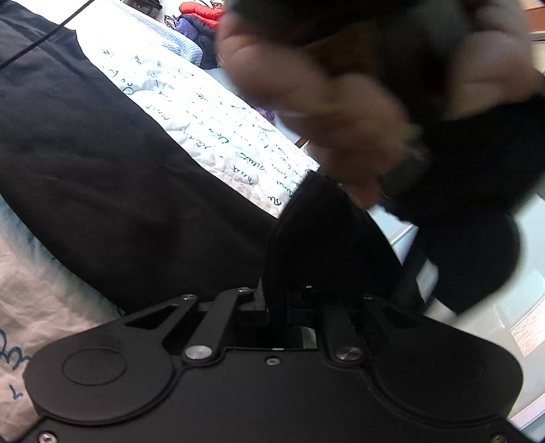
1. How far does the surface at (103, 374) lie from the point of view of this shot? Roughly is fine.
Close to 0.04 meters.
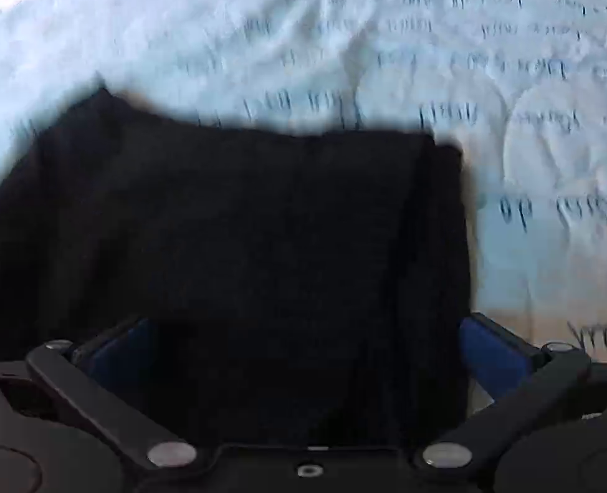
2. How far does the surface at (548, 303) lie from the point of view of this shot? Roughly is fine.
Close to 0.14 meters.
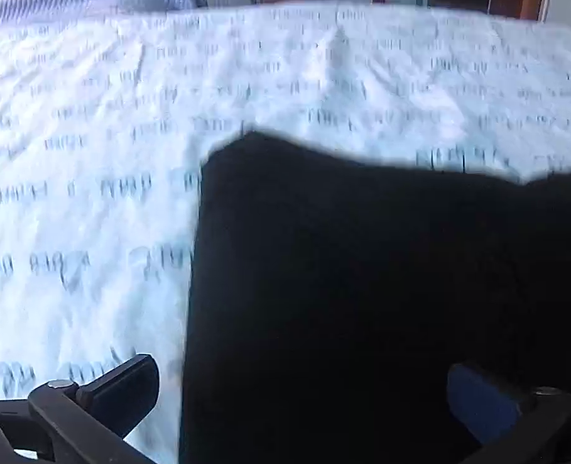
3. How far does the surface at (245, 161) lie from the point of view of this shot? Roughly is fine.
Close to 0.27 meters.
